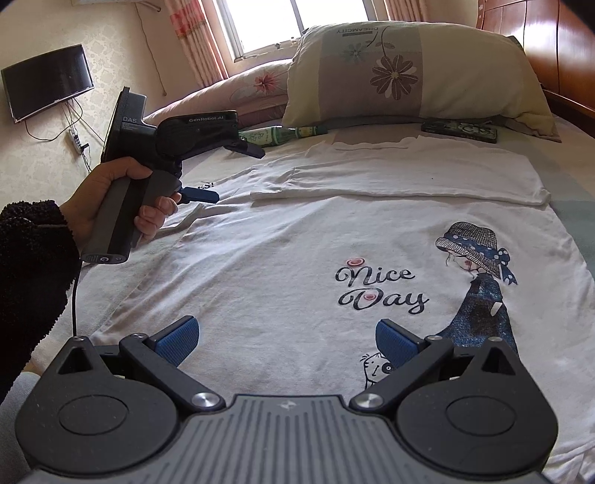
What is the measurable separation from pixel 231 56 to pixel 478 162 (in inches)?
106.86

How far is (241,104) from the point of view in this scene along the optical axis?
84.0cm

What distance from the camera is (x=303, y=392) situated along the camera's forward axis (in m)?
0.155

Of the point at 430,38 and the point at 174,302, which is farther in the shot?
the point at 430,38

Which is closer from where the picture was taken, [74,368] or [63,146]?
[74,368]

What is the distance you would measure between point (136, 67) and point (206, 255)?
2.667 metres

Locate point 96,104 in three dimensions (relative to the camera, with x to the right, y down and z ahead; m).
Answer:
(-1.495, -1.177, 1.536)

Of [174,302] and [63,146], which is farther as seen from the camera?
[63,146]

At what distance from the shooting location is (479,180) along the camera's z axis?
0.273m

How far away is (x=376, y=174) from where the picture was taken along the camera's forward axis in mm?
344

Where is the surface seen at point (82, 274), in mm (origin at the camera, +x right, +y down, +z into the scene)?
(-349, 31, 376)

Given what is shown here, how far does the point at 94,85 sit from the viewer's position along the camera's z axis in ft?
4.534

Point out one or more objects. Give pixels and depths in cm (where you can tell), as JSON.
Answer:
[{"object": "bed", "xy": [573, 208]}, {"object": "white T-shirt", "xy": [298, 267], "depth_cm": 24.6}, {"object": "flowered pillow", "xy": [409, 70], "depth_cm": 44.8}, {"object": "green bottle", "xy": [275, 134], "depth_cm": 59.9}, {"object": "phone", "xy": [461, 131], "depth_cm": 41.4}]

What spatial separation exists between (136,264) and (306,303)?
0.256m

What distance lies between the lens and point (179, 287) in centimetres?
26.6

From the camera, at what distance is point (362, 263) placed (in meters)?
0.228

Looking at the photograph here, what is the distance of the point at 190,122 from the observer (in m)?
0.235

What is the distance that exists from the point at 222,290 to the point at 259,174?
11.21 inches
